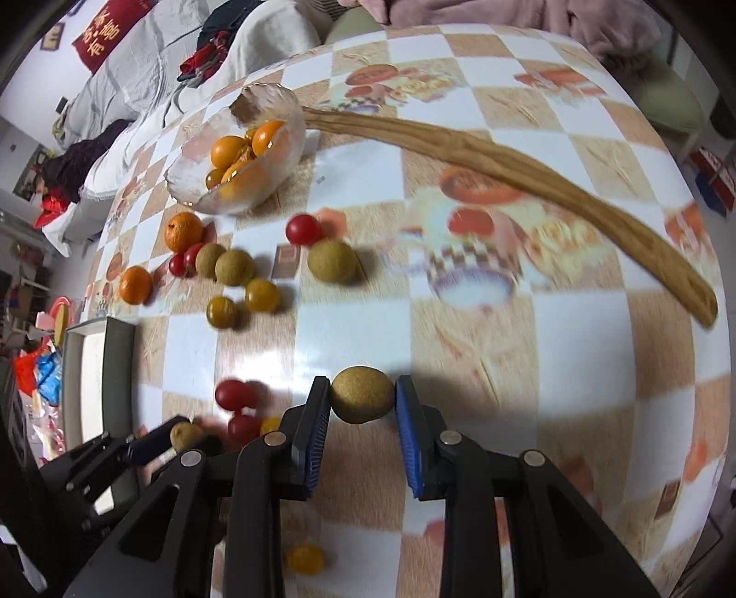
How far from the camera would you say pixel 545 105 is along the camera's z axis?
0.478 ft

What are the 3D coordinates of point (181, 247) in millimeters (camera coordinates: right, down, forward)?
(-146, -54, 192)

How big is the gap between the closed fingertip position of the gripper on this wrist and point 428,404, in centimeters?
3.3

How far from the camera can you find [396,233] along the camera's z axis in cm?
15.7

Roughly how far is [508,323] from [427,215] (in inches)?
2.99

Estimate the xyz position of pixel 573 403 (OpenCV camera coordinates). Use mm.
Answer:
(107, 45, 108)

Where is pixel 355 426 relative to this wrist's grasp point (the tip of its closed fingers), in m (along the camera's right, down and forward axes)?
(-0.004, 0.022, 0.009)

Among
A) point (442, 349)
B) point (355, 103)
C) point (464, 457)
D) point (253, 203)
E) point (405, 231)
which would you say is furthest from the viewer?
point (355, 103)

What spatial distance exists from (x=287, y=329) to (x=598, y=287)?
183 millimetres

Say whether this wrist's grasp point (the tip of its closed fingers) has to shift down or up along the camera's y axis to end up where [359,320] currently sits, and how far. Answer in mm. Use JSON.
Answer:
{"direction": "up", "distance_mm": 33}

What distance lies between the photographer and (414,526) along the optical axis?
115 millimetres

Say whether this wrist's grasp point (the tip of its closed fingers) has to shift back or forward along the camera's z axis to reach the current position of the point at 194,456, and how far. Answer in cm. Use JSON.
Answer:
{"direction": "back", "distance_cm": 6.6}

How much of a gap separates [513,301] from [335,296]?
0.317 feet

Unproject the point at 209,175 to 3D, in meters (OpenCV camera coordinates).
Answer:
(-0.131, -0.119, 0.197)

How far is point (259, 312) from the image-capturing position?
0.527 ft

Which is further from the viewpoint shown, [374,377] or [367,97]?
[367,97]

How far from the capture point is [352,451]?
13.6 cm

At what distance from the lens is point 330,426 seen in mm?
142

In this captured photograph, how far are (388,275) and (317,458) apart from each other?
0.103m

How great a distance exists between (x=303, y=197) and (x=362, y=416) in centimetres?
15.0

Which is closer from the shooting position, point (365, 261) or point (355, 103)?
point (365, 261)

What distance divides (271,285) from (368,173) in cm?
9.8

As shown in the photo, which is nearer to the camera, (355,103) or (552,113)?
(552,113)

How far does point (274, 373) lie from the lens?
159mm

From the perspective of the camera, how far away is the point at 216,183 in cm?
19.6

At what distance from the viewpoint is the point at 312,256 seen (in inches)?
5.73

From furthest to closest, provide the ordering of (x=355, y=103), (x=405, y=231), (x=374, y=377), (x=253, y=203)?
(x=355, y=103) > (x=253, y=203) > (x=405, y=231) > (x=374, y=377)
